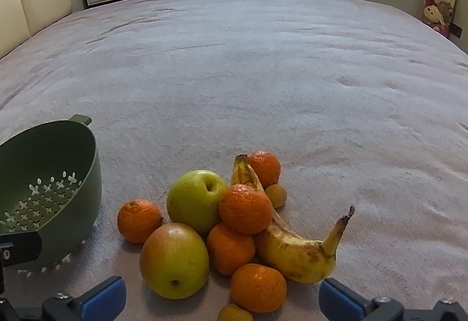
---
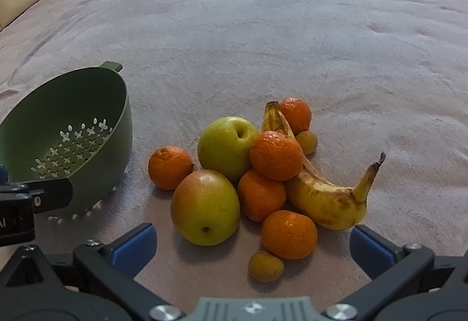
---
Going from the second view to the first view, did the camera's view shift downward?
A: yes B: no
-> B
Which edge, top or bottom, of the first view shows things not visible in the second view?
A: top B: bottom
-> A
